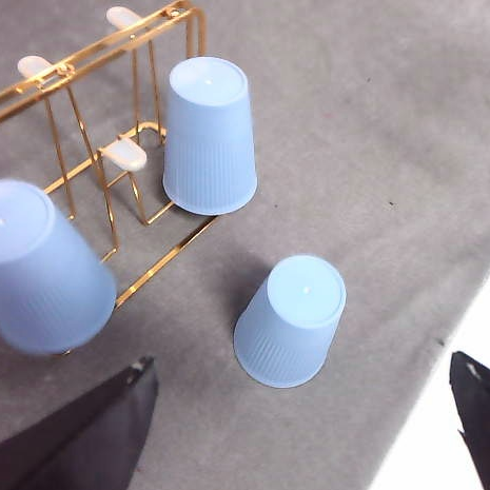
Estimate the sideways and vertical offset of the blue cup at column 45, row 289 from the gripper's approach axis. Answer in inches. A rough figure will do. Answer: 6 left / 2 down
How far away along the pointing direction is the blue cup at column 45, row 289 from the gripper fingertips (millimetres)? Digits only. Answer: 157
